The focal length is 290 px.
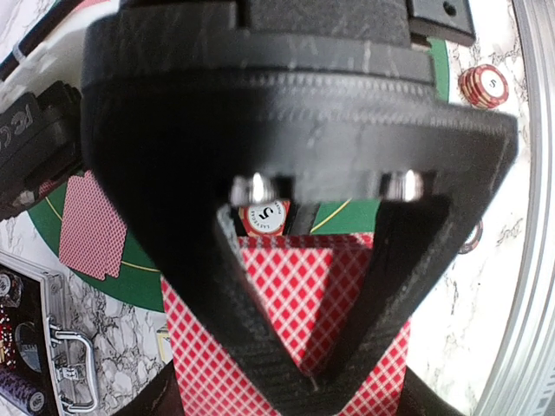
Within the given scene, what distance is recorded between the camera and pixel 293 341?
2.57 inches

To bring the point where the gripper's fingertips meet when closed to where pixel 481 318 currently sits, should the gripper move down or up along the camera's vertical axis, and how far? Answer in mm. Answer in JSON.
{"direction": "down", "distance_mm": 42}

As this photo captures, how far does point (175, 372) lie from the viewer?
0.07 m

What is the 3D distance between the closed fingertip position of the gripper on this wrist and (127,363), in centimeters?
22.4

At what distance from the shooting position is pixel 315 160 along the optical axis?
0.03 meters

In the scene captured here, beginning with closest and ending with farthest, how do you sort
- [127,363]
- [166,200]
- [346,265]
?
[166,200]
[346,265]
[127,363]

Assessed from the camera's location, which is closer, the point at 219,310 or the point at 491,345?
the point at 219,310

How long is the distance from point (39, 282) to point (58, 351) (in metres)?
0.08

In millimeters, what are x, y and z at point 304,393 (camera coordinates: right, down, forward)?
(5, 40, 57)

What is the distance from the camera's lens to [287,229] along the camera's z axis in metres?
0.14

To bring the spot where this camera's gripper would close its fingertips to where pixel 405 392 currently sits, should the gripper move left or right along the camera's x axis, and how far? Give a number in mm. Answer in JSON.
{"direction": "right", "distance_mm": 32}

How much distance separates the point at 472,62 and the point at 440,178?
27.0 centimetres

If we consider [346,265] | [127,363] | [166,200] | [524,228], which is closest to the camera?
[166,200]

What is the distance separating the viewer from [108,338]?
232 millimetres

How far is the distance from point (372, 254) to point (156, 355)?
24.6 cm

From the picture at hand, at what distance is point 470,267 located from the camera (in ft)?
0.70

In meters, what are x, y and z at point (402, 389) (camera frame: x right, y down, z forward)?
(0.033, 0.048, 0.066)

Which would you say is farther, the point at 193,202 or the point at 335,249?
the point at 335,249

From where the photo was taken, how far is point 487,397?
21.2 cm

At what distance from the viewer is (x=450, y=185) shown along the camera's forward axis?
40 mm

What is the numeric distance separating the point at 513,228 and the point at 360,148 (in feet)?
0.88

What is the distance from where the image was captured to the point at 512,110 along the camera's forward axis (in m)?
0.21

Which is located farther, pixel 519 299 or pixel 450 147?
pixel 519 299

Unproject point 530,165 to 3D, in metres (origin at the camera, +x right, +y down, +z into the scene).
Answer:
(0.237, -0.047, 0.209)

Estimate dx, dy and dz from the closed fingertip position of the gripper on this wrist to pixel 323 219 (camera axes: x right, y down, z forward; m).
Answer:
(0.030, -0.049, 0.125)

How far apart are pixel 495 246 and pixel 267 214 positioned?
0.20 metres

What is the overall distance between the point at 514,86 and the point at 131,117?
1.076 ft
